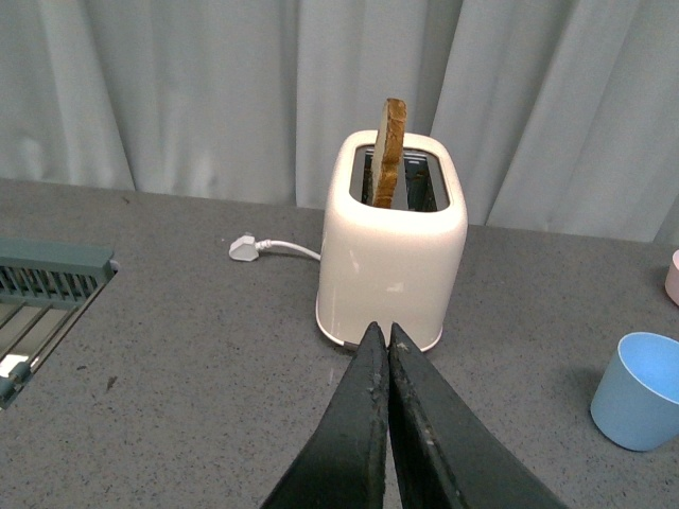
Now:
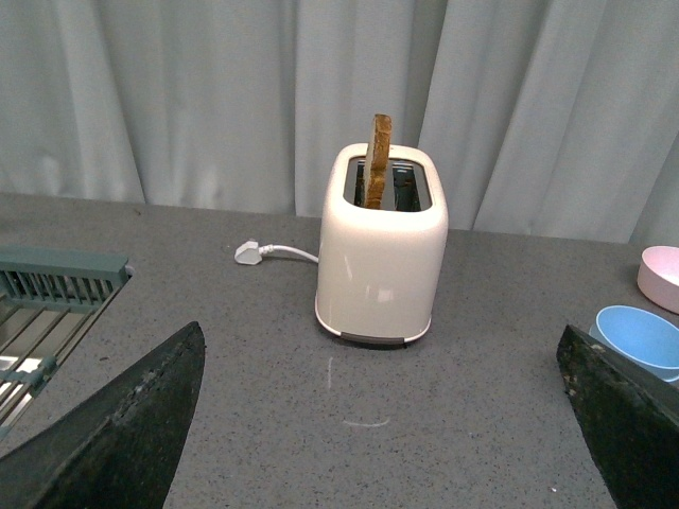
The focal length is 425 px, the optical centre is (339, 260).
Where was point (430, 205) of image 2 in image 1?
[447, 204]
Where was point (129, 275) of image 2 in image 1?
[115, 270]
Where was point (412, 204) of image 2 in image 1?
[425, 200]
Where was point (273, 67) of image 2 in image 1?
[273, 43]
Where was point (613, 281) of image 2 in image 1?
[638, 285]
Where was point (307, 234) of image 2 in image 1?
[308, 228]
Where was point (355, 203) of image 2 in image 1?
[363, 198]
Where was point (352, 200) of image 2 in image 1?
[359, 196]
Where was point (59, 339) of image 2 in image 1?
[37, 341]
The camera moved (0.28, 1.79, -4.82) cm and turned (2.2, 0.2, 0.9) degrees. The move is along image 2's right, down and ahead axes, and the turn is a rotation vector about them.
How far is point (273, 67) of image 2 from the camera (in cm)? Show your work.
Match in image 1: (273, 43)
Lens distortion: small
Without the rotation = (273, 43) rotated by (-2.2, -0.2, -0.9) degrees = (270, 64)
Parallax in x = 270 - 273 = -3 px, too small to triangulate
Depth by eye ≈ 61.7 cm
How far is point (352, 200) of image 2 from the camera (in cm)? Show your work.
Match in image 1: (359, 196)
Lens distortion: small
Without the rotation = (359, 196) rotated by (-2.2, -0.2, -0.9) degrees = (357, 212)
Parallax in y = 212 - 200 = 12 px
Pixels from centre = 212 - 260 = -48 px
Depth = (focal length · move down - pixels from centre · move ahead) / parallax = (425 · 1.79 - (-48) · (-4.82)) / 12 = (760.75 - 231.36) / 12 = 529.39 / 12 = 44.1 cm
